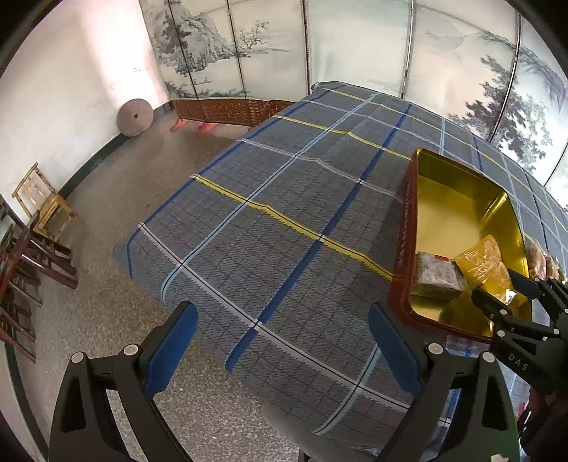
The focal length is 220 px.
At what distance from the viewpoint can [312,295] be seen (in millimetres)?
191

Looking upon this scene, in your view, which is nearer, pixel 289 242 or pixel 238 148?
pixel 289 242

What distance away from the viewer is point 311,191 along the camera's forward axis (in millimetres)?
263

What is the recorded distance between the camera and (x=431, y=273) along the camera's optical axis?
16.2 cm

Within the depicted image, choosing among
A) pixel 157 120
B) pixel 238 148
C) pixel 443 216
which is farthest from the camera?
pixel 157 120

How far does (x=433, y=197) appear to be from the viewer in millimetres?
247

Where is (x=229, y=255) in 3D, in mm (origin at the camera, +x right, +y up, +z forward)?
(-56, -14, 221)

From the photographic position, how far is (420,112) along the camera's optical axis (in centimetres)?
41.7

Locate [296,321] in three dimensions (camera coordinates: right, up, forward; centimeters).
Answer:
(1.1, -6.9, 17.9)

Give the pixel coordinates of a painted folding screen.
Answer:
(355, 46)

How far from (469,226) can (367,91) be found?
49.1cm

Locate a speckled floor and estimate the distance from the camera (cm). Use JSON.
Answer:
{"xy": [117, 199], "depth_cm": 131.8}

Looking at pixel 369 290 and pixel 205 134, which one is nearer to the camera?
pixel 369 290

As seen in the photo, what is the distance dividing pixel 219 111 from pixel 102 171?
56.78 inches

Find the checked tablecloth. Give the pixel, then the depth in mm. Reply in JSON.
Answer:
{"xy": [284, 199], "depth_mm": 258}

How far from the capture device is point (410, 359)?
0.061 meters

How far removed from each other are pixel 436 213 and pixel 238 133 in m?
1.664

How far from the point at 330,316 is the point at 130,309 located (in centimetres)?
105.4

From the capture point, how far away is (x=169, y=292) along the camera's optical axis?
0.201 m

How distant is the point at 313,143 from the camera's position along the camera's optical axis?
12.78 inches
